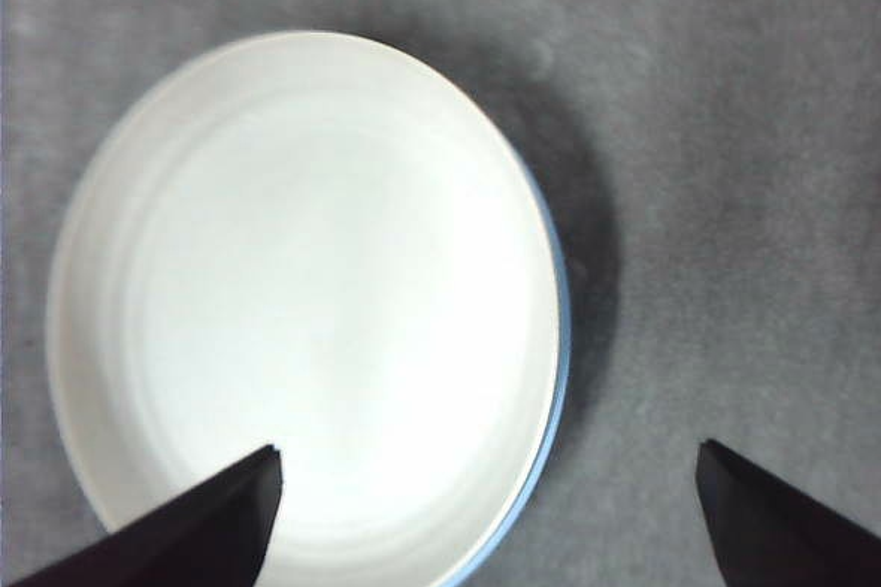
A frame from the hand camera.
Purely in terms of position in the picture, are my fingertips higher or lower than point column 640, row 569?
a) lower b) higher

b)

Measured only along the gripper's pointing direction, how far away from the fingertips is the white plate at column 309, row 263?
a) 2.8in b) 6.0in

b)

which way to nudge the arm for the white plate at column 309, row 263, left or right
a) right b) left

b)

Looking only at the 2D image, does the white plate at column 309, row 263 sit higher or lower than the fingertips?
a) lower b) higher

b)

